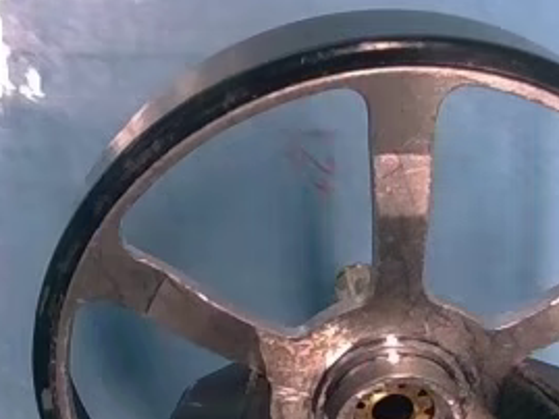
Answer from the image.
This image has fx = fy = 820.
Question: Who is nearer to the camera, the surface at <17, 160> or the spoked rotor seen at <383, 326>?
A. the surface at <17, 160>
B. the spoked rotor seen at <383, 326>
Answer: B.

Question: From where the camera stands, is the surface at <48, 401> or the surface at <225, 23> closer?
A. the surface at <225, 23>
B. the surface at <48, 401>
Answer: B.

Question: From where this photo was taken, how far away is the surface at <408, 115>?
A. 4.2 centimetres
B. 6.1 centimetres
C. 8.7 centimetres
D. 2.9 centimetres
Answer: C.

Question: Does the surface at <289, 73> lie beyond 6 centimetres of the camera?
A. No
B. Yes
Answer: B.

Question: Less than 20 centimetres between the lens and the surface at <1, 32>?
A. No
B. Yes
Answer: B.

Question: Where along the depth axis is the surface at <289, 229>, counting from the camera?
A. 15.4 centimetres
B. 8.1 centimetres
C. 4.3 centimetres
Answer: A.

